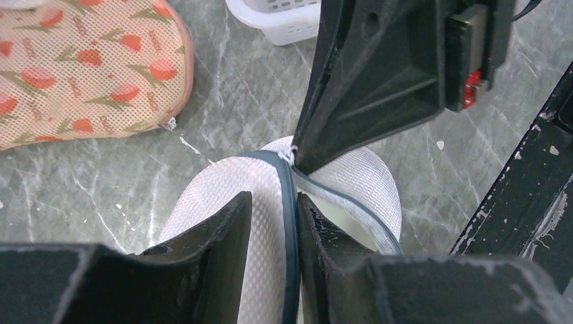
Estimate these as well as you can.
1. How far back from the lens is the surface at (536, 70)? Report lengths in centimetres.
34.5 cm or so.
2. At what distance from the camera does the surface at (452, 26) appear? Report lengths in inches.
Around 4.4 in.
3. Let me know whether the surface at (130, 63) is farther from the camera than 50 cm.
No
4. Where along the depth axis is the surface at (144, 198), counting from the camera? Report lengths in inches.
Looks like 12.7 in.
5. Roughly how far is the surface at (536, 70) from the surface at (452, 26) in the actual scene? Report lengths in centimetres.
33.5 cm or so.
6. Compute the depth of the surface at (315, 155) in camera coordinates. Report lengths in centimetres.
I'd say 14.9 cm.
